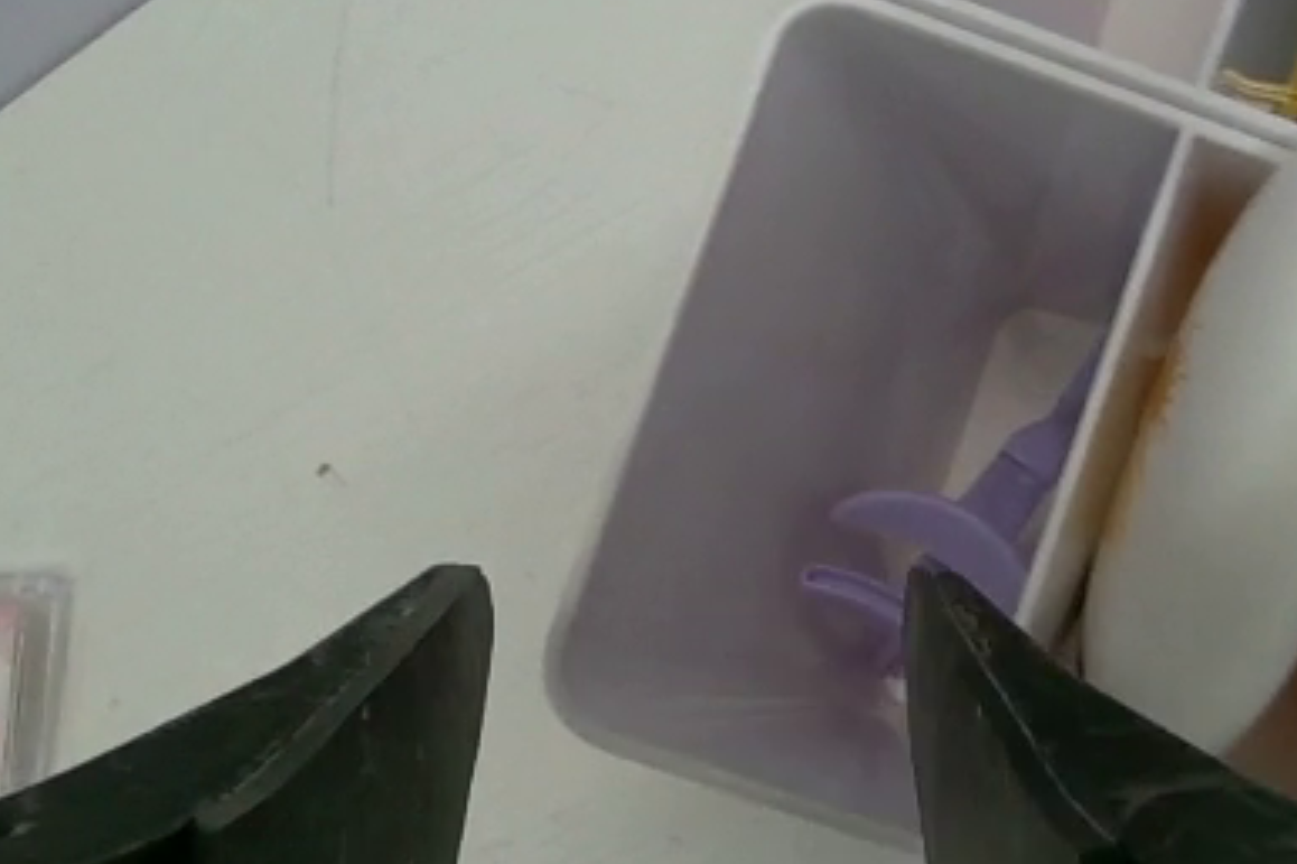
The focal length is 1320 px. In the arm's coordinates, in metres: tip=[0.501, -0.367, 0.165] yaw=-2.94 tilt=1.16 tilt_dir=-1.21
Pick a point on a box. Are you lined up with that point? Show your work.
Box: at (697, 388)
Going straight down, the gripper lands at: (804, 638)
Gap right in the image ~ -0.003 m
Gap up in the image ~ 0.027 m
Image right, in the arm's axes = (cos(yaw), sin(yaw)) = (cos(-2.94), sin(-2.94)) = (-0.980, -0.200)
Image up, in the arm's axes = (-sin(yaw), cos(yaw)) = (0.200, -0.980)
Move = gap right * image right + gap up * image up = -0.003 * (-0.980, -0.200) + 0.027 * (0.200, -0.980) = (0.008, -0.026) m
New position = tip + move = (0.501, -0.367) + (0.008, -0.026) = (0.509, -0.393) m
Distance to move = sqrt(0.008**2 + (-0.026)**2) = 0.027 m
Lined up (within 0.02 m)? 0.027 >= 0.02, so no
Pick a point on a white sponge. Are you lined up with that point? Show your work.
White sponge: at (1261, 421)
Going straight down, the gripper lands at: (804, 638)
Gap right in the image ~ 0.061 m
Gap up in the image ~ 0.015 m
Image right, in the arm's axes = (cos(yaw), sin(yaw)) = (cos(-2.94), sin(-2.94)) = (-0.980, -0.200)
Image up, in the arm's axes = (-sin(yaw), cos(yaw)) = (0.200, -0.980)
Move = gap right * image right + gap up * image up = 0.061 * (-0.980, -0.200) + 0.015 * (0.200, -0.980) = (-0.057, -0.027) m
New position = tip + move = (0.501, -0.367) + (-0.057, -0.027) = (0.444, -0.394) m
Distance to move = sqrt((-0.057)**2 + (-0.027)**2) = 0.063 m
Lined up (within 0.02 m)? 0.063 >= 0.02, so no
